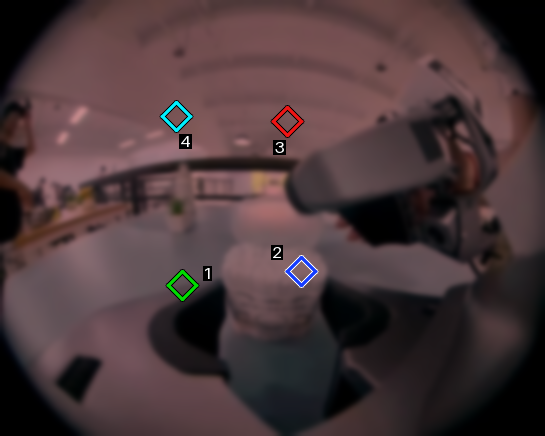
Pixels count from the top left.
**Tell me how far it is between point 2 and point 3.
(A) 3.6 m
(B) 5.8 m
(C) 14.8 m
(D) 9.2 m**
(B) 5.8 m

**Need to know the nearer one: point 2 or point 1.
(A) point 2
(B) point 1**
(A) point 2

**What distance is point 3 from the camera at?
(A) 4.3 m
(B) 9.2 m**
(A) 4.3 m

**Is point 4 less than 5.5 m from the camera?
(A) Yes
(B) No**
(A) Yes

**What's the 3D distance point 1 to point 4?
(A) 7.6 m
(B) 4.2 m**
(B) 4.2 m

